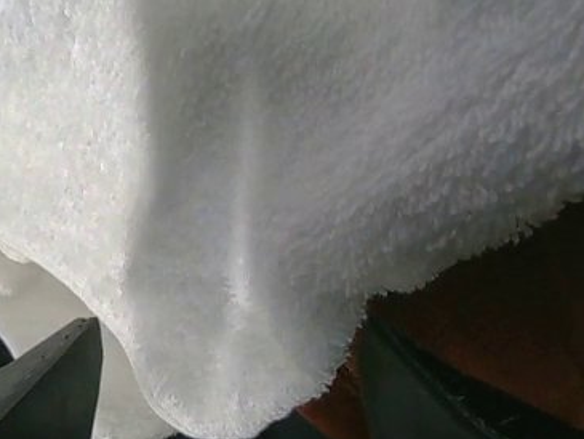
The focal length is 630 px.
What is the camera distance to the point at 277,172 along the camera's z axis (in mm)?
111

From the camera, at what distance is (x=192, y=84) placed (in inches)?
4.30

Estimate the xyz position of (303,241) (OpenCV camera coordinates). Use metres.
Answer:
(0.002, 0.004, 0.112)

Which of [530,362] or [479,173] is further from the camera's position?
[530,362]

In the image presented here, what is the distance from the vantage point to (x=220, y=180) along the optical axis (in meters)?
0.12

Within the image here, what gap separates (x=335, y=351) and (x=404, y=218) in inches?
1.40

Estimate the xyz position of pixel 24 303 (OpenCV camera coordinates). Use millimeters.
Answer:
(-84, 26, 191)

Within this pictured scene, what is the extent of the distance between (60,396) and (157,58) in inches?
2.44

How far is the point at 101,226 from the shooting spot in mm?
130

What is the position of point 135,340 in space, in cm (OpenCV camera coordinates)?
(-3.6, 2.7, 14.0)

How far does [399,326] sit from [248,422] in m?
0.04

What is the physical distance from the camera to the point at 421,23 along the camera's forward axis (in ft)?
0.30

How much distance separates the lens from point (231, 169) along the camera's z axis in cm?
11.5

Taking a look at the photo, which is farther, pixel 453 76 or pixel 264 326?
pixel 264 326

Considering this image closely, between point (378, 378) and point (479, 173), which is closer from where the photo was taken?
point (479, 173)

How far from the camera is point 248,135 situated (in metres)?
0.11

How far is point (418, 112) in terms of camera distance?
9.4 centimetres

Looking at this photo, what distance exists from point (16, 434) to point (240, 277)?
5.1 cm

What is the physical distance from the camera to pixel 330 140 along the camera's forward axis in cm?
10.4

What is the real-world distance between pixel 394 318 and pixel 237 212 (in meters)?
0.05

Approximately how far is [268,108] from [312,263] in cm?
2.8
